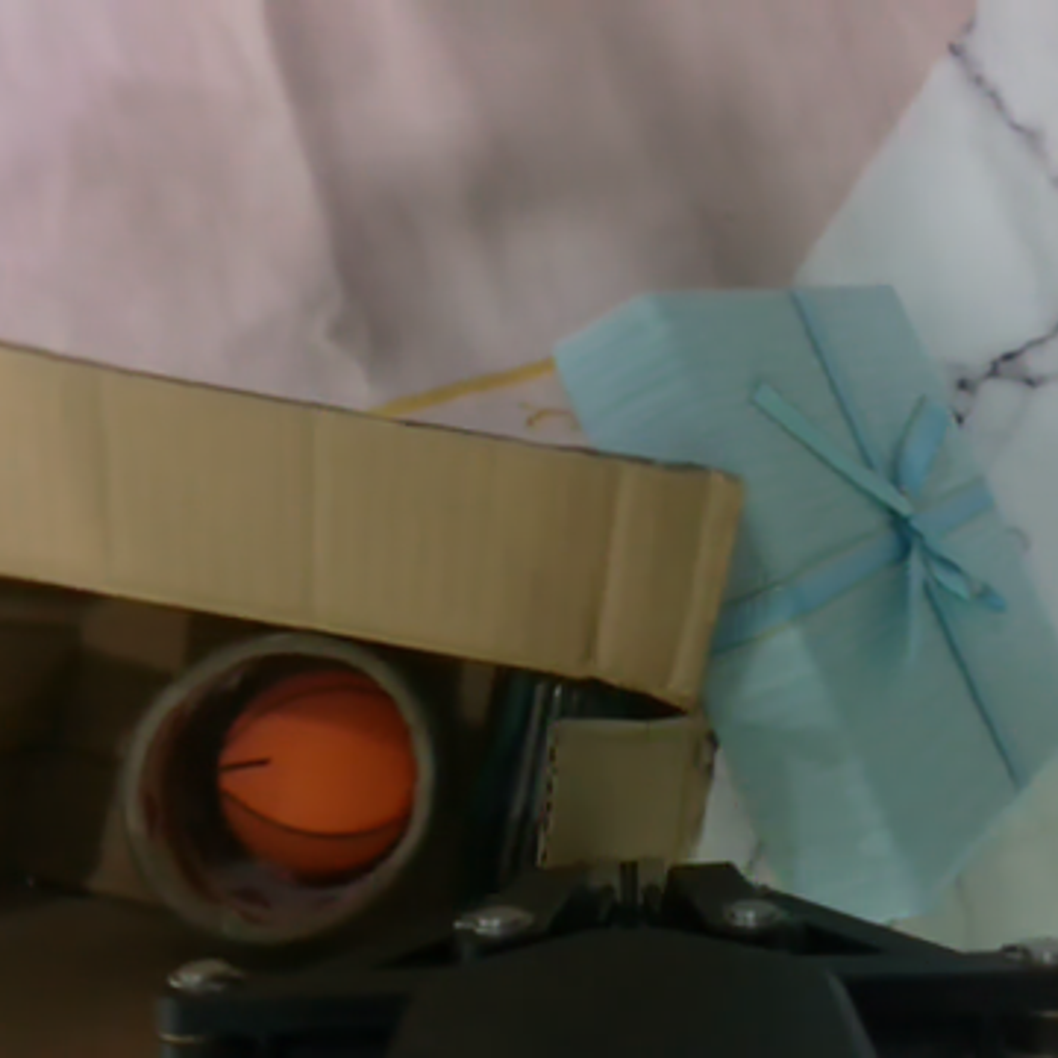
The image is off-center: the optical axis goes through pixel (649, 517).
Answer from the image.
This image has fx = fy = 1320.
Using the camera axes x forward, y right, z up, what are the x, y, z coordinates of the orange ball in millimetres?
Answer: [377, -94, -74]
